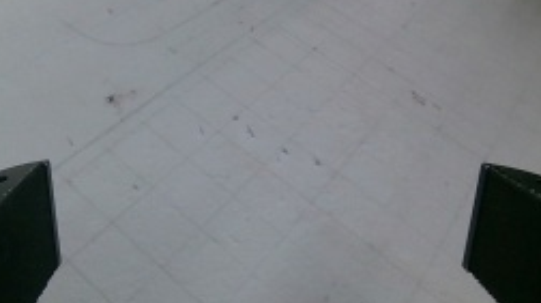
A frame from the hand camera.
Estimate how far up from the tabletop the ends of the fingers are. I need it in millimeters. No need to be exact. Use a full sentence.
The fingertips are 54 millimetres off the tabletop.
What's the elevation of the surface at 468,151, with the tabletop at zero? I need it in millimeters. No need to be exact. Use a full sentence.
Measured up from the tabletop, the surface at 468,151 is at 0 millimetres.
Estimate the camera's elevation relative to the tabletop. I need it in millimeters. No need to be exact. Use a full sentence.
The camera is 147 millimetres above the tabletop.
